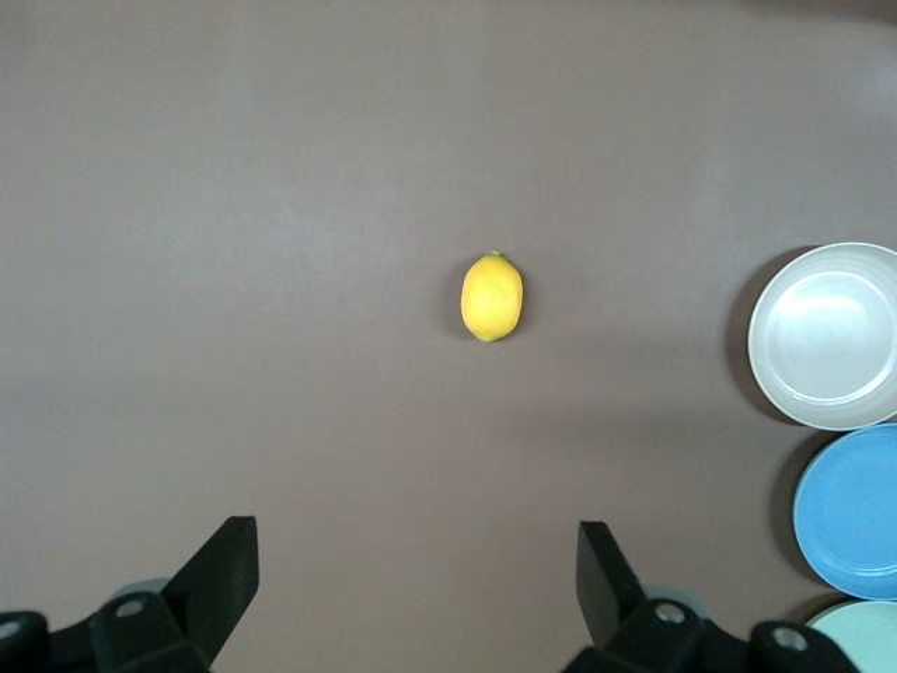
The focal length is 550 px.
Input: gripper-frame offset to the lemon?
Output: 5.0 cm right / 8.7 cm up / 38.5 cm forward
